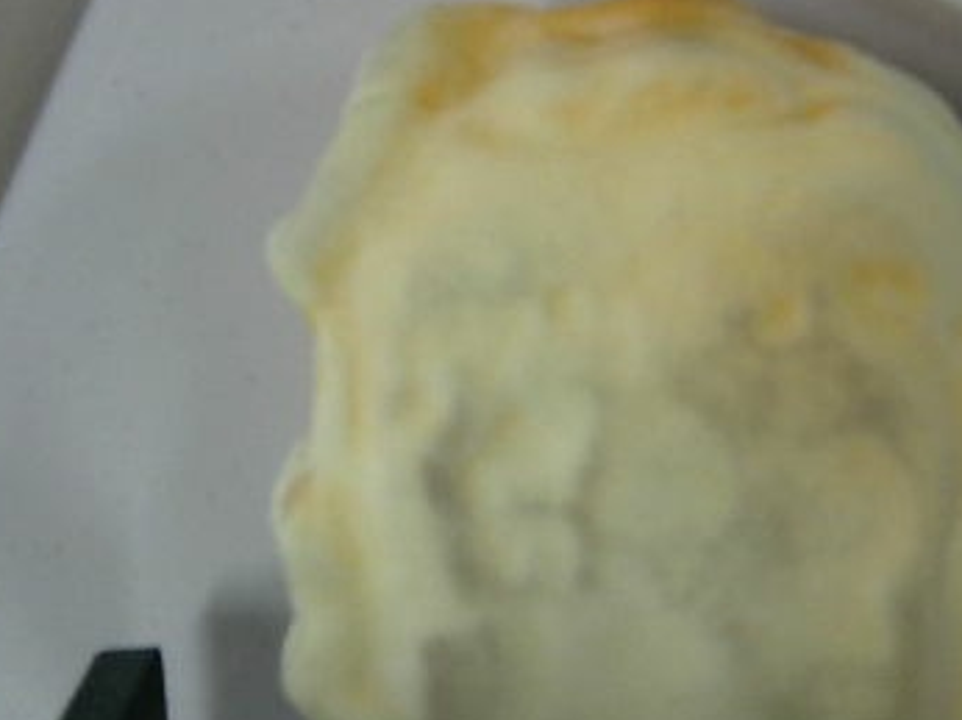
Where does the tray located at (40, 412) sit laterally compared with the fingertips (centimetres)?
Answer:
5.9 left
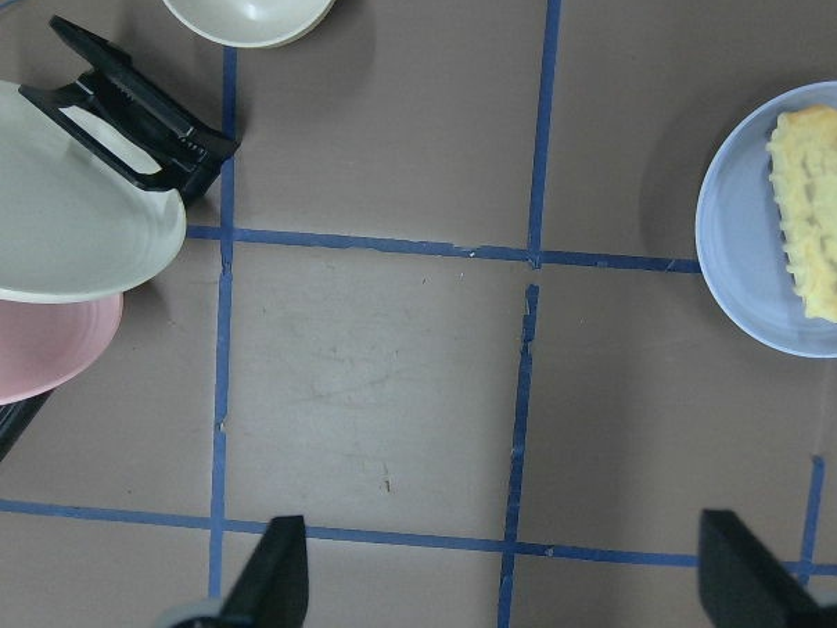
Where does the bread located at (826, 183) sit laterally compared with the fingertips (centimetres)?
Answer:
24.4 right
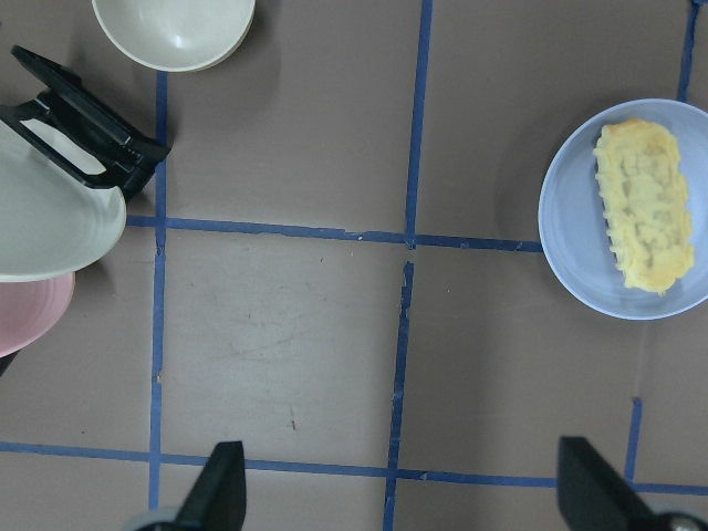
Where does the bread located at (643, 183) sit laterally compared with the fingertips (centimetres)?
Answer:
23.0 right
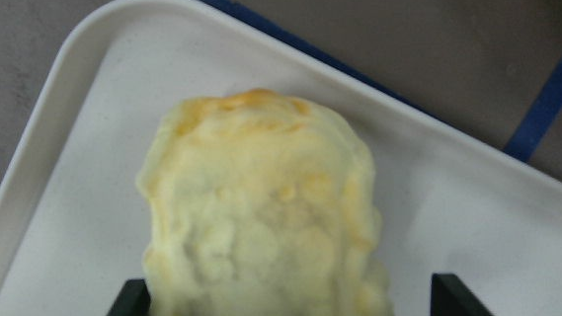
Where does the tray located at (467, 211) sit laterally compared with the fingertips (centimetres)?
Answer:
6.4 right
